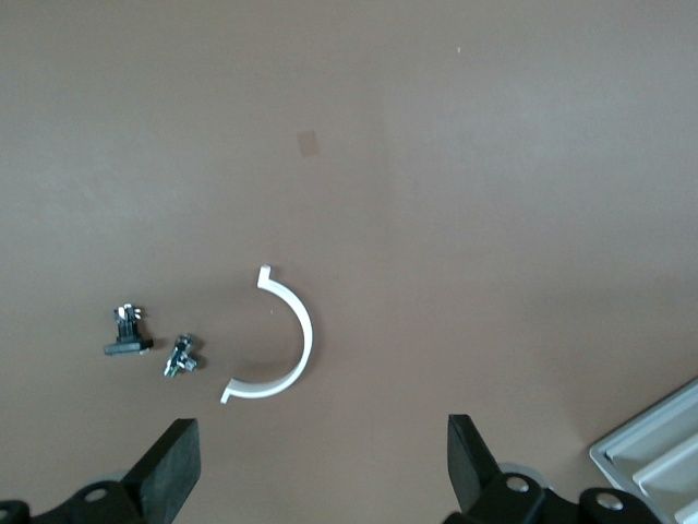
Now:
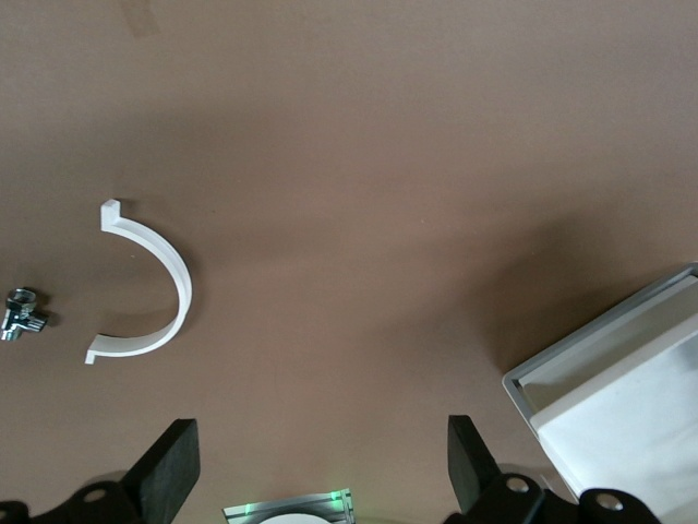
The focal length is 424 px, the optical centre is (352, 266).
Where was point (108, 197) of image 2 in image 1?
[263, 263]
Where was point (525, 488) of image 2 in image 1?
on the gripper
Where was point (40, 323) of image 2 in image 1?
[194, 364]
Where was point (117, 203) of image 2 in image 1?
[269, 268]
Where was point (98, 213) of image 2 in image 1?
[257, 272]
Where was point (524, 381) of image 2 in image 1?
[611, 453]
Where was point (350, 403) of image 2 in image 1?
[438, 468]
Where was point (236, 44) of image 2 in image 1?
[368, 160]
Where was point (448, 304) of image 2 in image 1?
[529, 369]
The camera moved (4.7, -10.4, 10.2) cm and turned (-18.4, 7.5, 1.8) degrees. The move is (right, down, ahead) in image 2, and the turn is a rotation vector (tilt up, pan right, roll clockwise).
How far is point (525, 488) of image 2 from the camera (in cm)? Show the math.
In image 1: it moves with the camera, so can't triangulate
Depth ≈ 10.1 cm
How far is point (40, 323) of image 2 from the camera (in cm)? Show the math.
In image 1: (194, 364)
Lens distortion: small
With the camera's turn undone = (194, 364) rotated by (18.4, -7.5, -1.8) degrees = (133, 233)
Disparity in x = 133 − 40 = 93 px
Pixels from centre = 133 − 352 = -219 px
Depth = (focal length × move right − pixels from centre × move ahead) ÷ disparity = (424 × 4.7 − (-219) × 10.2) ÷ 93 = (1992.8 − (-2233.8)) ÷ 93 = 4226.6 ÷ 93 = 45.4 cm
